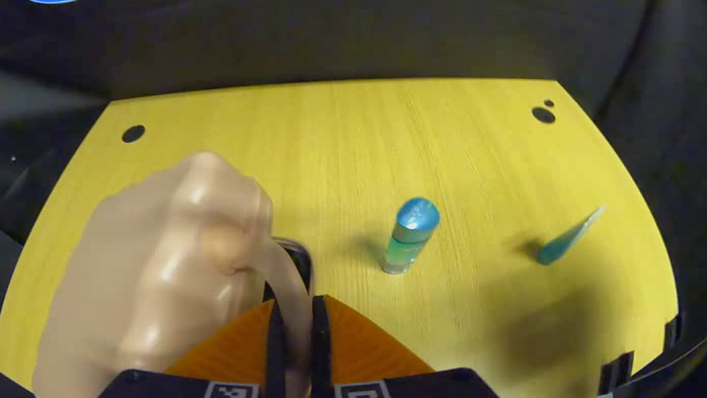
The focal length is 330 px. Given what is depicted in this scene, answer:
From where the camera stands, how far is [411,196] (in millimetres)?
474

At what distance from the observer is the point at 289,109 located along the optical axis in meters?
0.57

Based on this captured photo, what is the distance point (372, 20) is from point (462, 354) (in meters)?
0.56

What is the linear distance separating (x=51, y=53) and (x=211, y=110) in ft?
1.22

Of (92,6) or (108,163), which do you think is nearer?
(92,6)

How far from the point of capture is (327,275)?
39.8 cm

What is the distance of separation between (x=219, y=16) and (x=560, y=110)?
2.366ft

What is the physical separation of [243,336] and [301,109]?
52.7cm

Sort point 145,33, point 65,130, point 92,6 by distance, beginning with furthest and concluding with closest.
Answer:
point 65,130, point 145,33, point 92,6

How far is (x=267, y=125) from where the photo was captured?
21.53 inches

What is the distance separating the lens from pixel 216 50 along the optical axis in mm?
468

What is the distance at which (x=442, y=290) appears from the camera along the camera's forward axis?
0.39 metres

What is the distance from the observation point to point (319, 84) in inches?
24.25

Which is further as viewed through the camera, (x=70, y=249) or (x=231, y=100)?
(x=231, y=100)

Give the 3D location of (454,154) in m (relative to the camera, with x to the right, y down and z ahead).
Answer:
(0.169, -0.079, 0.524)

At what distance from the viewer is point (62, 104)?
1.540ft

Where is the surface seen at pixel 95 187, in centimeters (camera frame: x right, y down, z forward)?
(-44.5, -0.4, 44.4)
